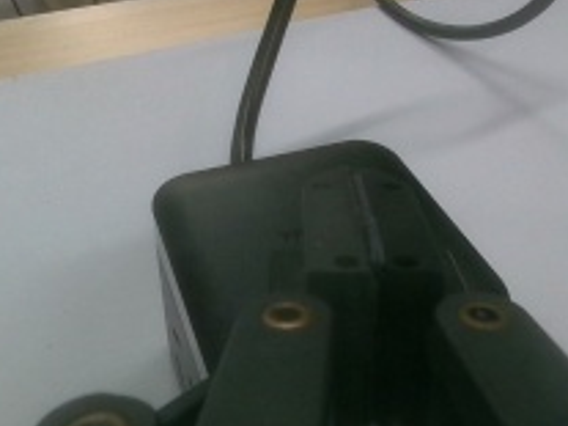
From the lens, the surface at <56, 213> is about 8.0 inches away.
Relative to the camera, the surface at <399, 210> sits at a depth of 3.7 inches.
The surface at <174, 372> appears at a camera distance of 6.4 inches.
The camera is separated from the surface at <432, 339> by 2.9 inches.
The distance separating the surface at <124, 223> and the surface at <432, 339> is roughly 5.8 inches.
